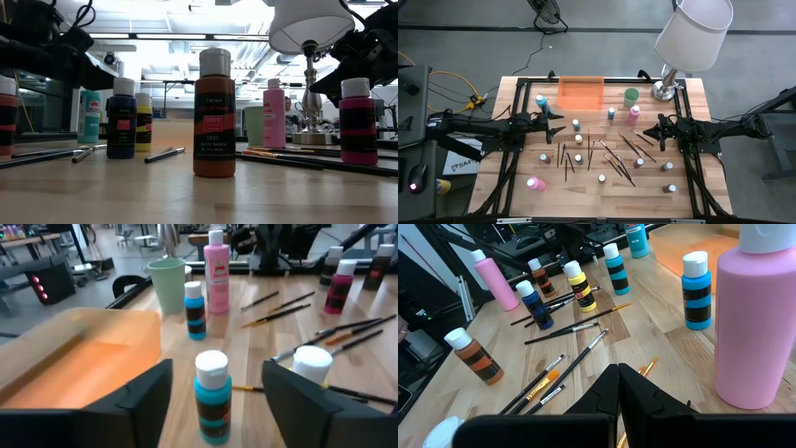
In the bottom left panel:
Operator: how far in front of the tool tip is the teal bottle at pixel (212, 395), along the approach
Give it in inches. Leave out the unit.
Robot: 1.5
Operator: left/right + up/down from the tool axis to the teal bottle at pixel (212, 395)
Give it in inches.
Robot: 0.0 left; 1.7 down
